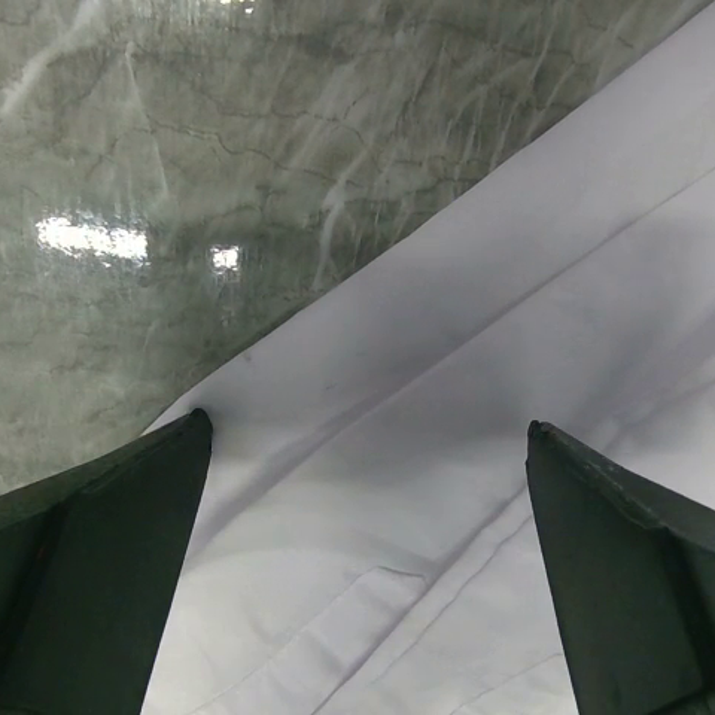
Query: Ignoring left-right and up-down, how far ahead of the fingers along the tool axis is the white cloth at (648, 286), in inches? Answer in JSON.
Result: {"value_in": 1.0}
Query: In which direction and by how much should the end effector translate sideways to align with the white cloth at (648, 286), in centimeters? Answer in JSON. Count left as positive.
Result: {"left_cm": -7.0}
